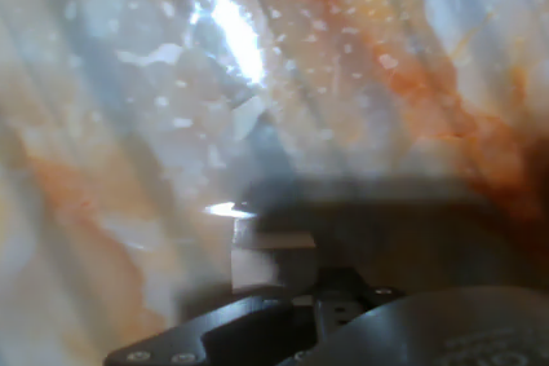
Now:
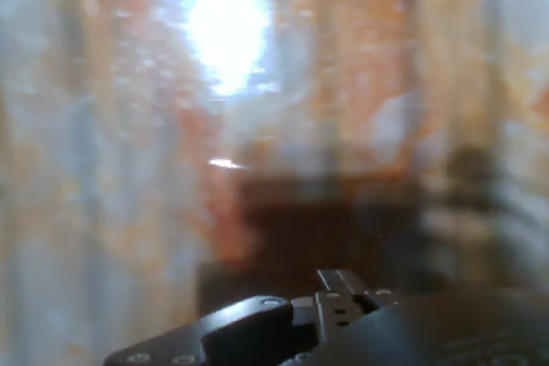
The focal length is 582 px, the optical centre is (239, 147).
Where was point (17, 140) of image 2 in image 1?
[184, 196]
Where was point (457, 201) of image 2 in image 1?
out of view
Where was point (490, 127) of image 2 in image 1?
out of view
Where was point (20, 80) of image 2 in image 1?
[159, 116]
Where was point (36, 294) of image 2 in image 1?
out of view
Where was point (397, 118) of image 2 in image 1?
out of view
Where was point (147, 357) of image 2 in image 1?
on the gripper
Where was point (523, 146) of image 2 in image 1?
out of view
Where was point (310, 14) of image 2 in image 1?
out of view
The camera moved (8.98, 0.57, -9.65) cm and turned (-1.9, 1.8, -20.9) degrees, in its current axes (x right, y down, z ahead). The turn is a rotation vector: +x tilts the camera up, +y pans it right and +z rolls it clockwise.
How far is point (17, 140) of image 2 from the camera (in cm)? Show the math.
Match in image 1: (184, 196)
Lens distortion: small
Without the rotation = (184, 196) rotated by (1.9, -1.8, 20.9) degrees = (156, 151)
Shift in x = 156 − 17 = 139 px
Pixels from centre = 156 − 239 = -83 px
Depth = (focal length × move right − pixels from centre × move ahead) ÷ shift = (582 × 8.98 − (-83) × (-9.65)) ÷ 139 = (5226.36 − 800.95) ÷ 139 = 4425.41 ÷ 139 = 31.8 cm
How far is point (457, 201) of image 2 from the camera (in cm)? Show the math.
Match in image 1: out of view, so can't triangulate
Depth ≈ 32.7 cm
